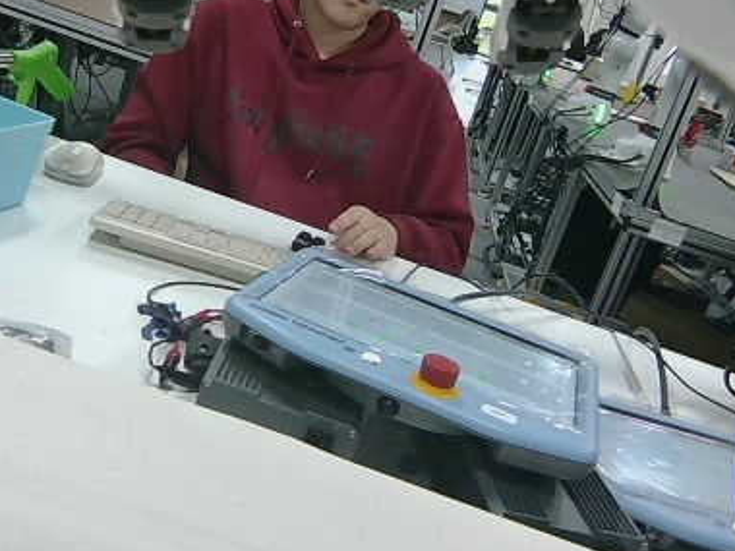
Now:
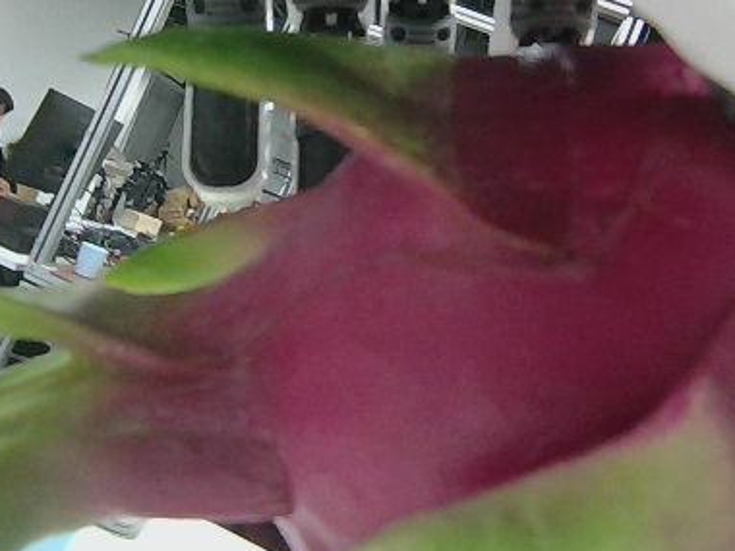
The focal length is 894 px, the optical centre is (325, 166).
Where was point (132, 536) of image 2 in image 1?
[86, 185]
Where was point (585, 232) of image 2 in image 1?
out of view
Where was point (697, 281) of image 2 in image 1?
out of view
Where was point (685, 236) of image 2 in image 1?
out of view
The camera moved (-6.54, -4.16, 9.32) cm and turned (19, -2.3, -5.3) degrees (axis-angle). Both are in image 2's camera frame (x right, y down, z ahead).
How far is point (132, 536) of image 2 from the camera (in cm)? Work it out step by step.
In image 1: (86, 185)
Lens distortion: small
Corrected for the turn = (86, 185) rotated by (-19, 2.3, 5.3) degrees = (96, 470)
Disparity in y = 470 − 536 = -66 px
Pixels from centre = 470 − 166 = 304 px
Depth = (focal length × move down − pixels from centre × move ahead) ÷ disparity = (894 × (-4.16) − 304 × 9.32) ÷ (-66) = (-3719.04 − 2833.28) ÷ (-66) = -6552.32 ÷ (-66) = 99.3 cm
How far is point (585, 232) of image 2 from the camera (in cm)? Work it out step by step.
In image 1: out of view, so can't triangulate
Estimated depth ≈ 9.7 cm
